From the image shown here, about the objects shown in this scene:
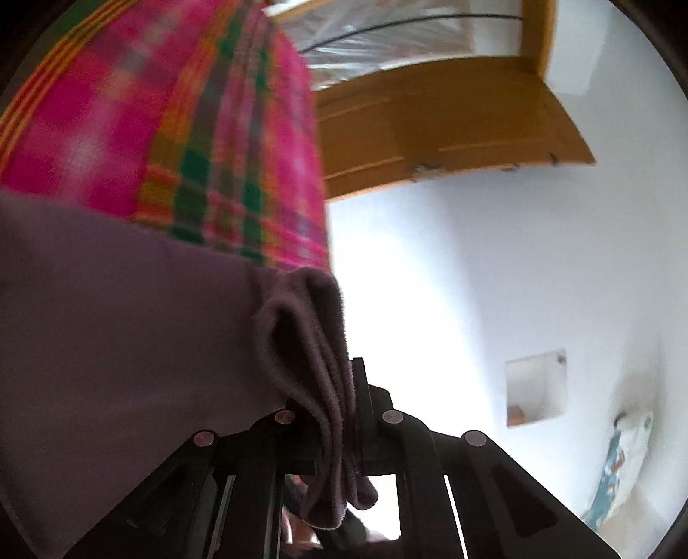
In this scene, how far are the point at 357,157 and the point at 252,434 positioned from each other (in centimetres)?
152.8

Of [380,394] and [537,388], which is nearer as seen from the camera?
[380,394]

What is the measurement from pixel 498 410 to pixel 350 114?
2059 mm

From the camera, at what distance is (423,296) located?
4.780 feet

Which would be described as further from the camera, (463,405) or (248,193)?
(463,405)

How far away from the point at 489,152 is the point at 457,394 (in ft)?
4.510

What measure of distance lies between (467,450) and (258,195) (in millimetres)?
240

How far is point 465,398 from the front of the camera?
1.373 meters

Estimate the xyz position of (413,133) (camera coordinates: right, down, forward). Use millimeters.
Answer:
(397, -898, 1242)

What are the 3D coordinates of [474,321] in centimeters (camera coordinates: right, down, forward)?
(74.4, 14.6, 135.8)

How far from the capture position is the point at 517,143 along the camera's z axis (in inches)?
40.32

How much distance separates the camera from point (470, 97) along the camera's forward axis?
1130 mm

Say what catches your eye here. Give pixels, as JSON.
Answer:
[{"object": "garment", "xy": [301, 336]}]

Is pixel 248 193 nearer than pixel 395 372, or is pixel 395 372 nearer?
pixel 248 193

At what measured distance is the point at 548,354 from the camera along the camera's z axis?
3.916 feet

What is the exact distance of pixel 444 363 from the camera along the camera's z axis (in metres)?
1.420

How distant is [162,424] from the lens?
3.91 inches

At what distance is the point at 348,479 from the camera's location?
9.3 centimetres
